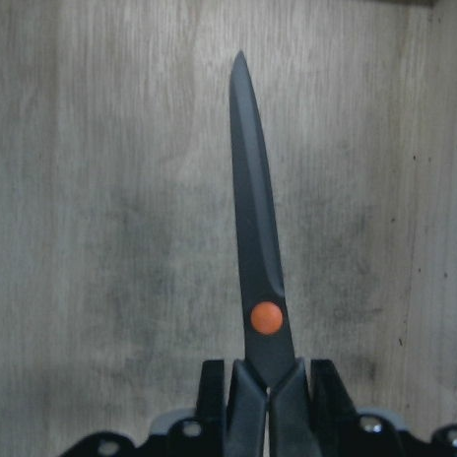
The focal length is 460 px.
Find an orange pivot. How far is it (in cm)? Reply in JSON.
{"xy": [265, 318], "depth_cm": 14.1}
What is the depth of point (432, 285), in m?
0.197
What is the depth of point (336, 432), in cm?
11.7
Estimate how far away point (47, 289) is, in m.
0.180
